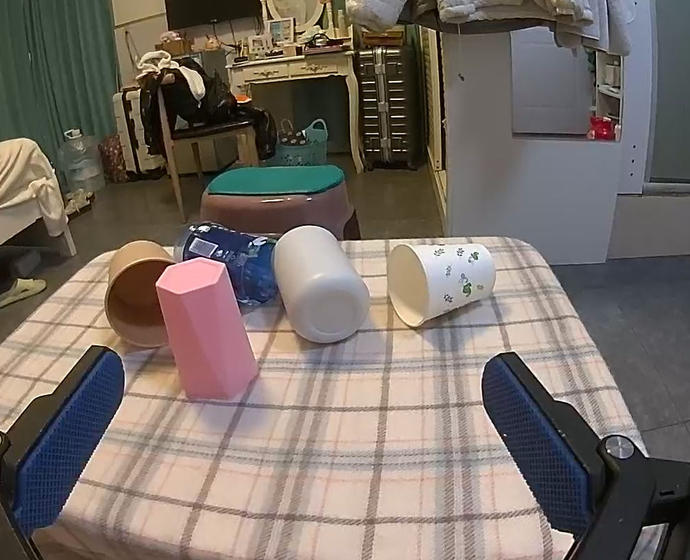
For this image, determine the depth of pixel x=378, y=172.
243.9 cm
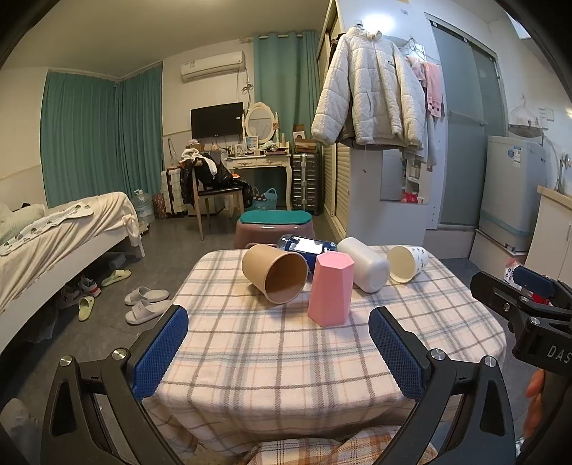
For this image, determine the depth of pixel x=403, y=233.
133.9 cm
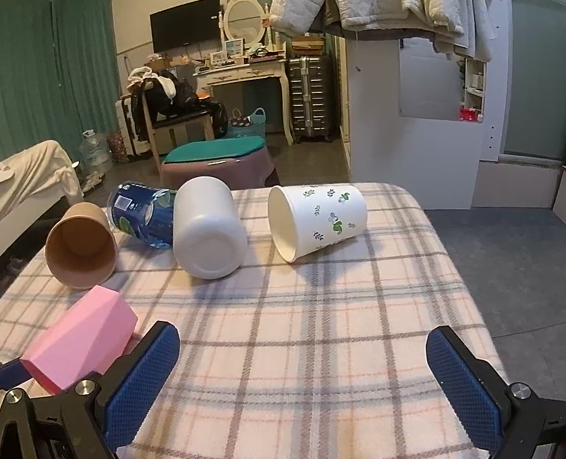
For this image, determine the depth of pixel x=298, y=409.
15.9 cm
